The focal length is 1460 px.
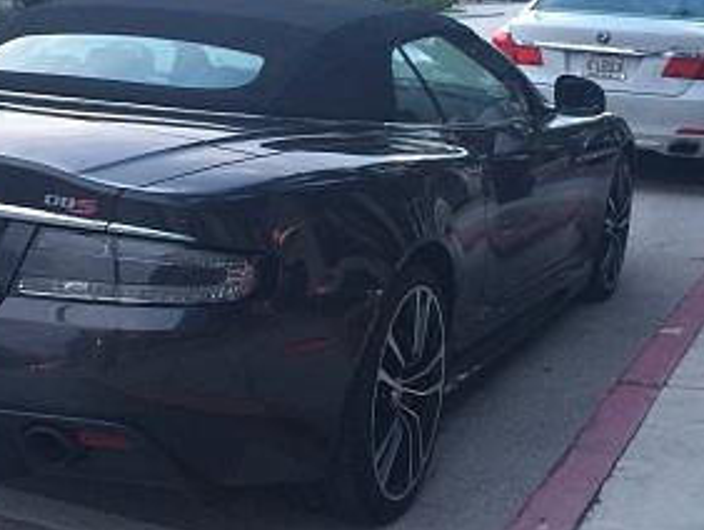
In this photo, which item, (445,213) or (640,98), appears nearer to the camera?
(445,213)

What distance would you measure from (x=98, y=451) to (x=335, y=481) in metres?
0.79

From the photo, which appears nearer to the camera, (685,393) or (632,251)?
(685,393)

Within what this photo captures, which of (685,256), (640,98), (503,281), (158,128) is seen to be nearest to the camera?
(158,128)

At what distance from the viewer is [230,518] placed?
4347 mm

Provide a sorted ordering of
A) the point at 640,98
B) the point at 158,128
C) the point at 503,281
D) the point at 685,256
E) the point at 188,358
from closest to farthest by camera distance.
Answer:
1. the point at 188,358
2. the point at 158,128
3. the point at 503,281
4. the point at 685,256
5. the point at 640,98

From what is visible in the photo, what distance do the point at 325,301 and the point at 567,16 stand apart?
7.24m

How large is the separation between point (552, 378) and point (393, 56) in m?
1.73

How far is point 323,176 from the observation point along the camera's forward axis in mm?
3964

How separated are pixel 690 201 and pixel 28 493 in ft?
23.5

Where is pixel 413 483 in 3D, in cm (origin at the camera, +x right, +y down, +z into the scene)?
(19, 67, 448)

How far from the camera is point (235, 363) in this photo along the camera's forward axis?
3.60 m

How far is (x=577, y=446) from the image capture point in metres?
5.08

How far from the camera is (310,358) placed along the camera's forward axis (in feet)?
12.5

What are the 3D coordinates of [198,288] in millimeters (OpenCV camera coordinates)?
(-375, 58, 3545)

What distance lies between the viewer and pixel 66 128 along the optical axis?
405 cm

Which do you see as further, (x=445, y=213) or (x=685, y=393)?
(x=685, y=393)

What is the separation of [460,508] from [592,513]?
1.32 ft

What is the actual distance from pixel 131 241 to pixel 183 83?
122 centimetres

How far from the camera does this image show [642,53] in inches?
404

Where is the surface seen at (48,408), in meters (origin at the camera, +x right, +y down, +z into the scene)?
(-0.73, 0.35, 3.50)

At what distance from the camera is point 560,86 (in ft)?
20.6

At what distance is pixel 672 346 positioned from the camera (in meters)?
6.39
